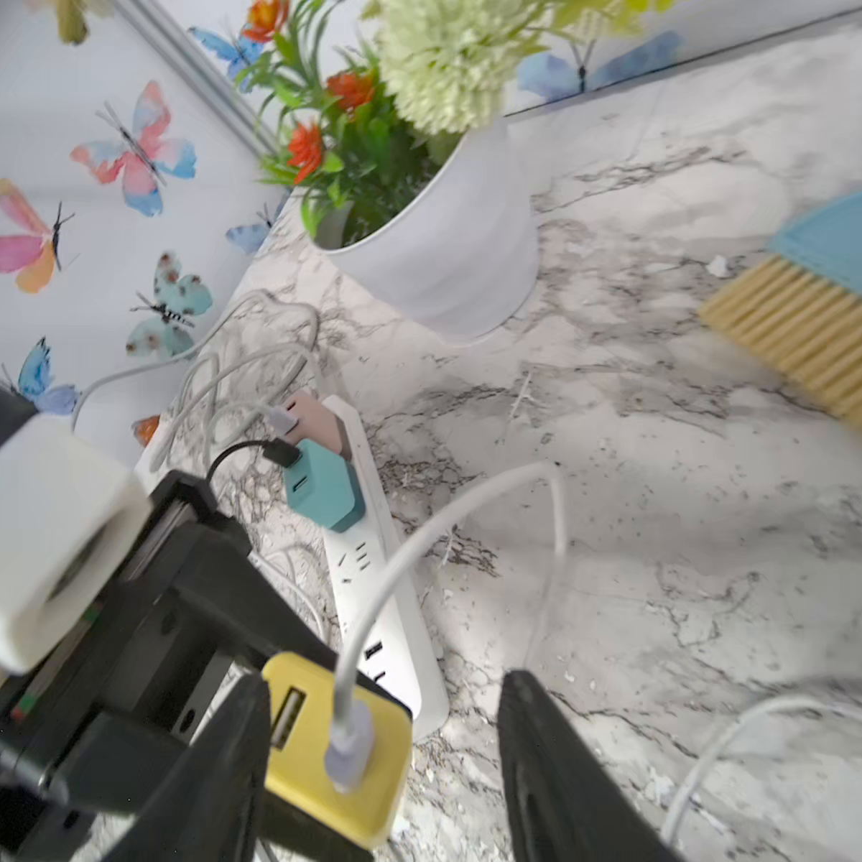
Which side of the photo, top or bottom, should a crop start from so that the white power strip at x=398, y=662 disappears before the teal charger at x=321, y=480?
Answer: Bottom.
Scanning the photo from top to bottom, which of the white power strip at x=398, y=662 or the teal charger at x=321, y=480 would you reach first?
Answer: The teal charger.
